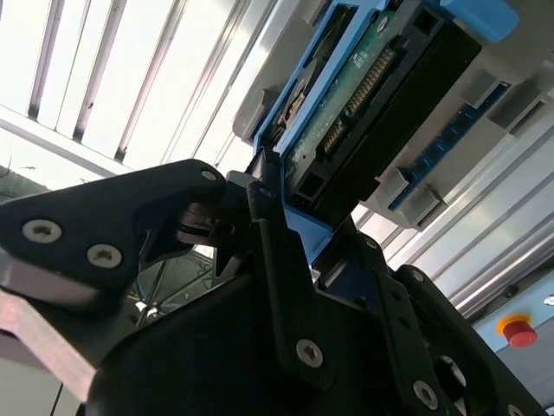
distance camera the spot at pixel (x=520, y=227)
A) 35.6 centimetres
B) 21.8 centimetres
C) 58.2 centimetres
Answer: A
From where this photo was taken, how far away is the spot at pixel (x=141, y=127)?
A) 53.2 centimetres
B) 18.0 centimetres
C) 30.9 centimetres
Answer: C
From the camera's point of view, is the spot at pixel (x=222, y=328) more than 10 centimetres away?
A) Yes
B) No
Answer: B
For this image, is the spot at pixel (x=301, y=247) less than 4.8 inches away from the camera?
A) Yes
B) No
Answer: A
